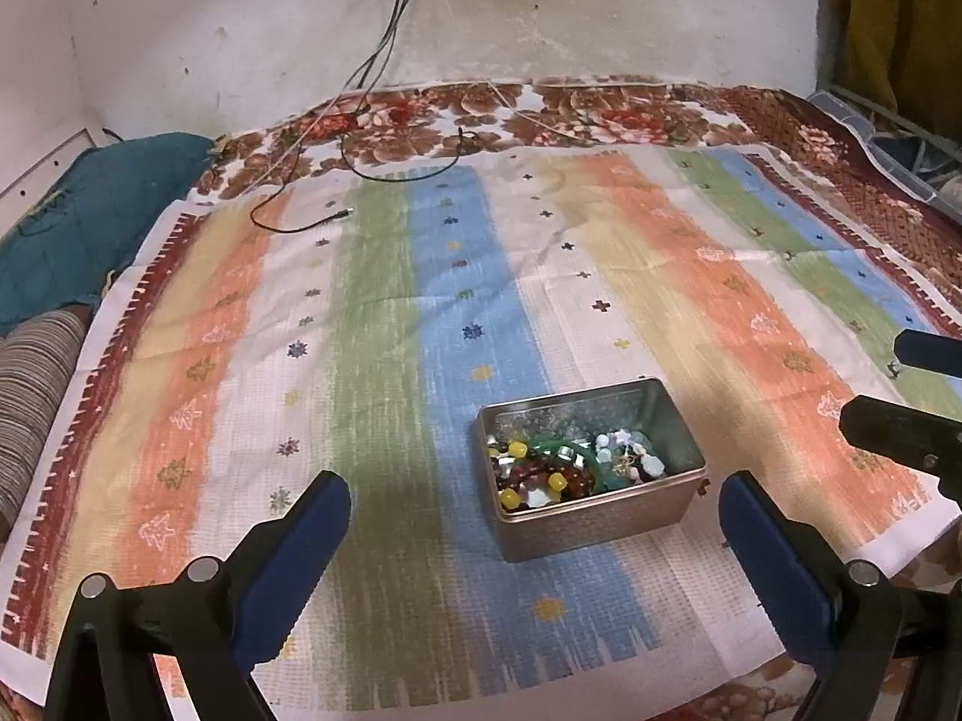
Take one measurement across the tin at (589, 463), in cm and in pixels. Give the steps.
Physical size ≈ 11.1 cm
Edges: (576, 391), (604, 543)
Apparent size = √((604 - 576)² + (543 - 391)²) = 155 px
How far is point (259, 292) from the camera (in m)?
0.505
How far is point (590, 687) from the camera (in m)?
0.215
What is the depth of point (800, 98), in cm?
100.3
